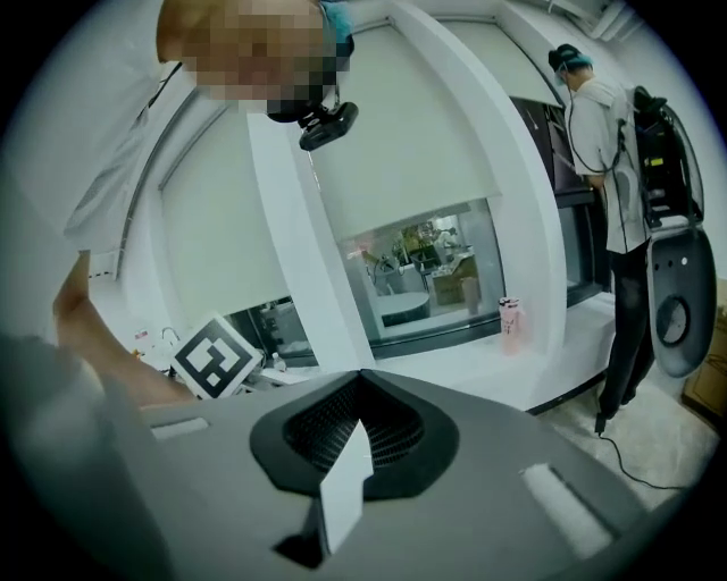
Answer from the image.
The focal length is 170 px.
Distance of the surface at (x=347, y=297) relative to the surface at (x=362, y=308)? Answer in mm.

327 millimetres

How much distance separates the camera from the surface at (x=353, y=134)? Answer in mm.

634 millimetres

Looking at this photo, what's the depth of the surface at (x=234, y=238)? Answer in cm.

86.2 centimetres

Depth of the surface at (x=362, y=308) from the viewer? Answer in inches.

42.5 inches

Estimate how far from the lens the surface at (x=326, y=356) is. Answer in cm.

73.6 centimetres

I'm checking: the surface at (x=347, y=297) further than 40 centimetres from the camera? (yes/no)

yes

